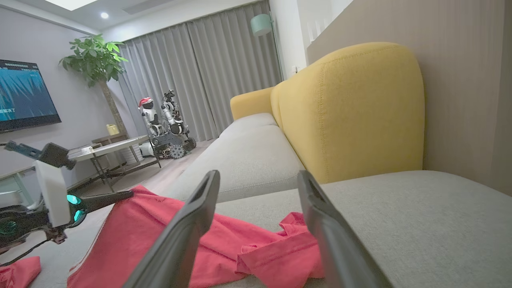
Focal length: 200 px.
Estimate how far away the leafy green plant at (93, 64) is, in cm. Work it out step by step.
Real size ≈ 60.8 cm
Edges: (87, 37), (98, 82)
Size in pixels = √((98 − 87)² + (82 − 37)²) = 46 px
Depth = focal length × real size ÷ size in pixels = 200 × 60.8 ÷ 46 = 264.3 cm
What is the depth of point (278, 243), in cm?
22.8
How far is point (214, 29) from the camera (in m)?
3.302
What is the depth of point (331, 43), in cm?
111.9
